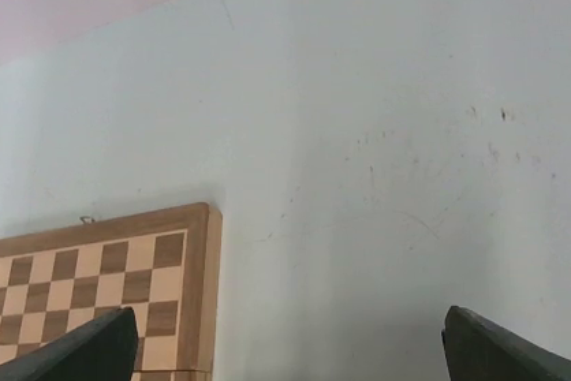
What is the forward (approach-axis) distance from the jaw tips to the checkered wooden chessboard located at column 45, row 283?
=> 0.226 metres
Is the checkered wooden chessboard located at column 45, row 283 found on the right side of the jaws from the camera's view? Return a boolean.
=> false
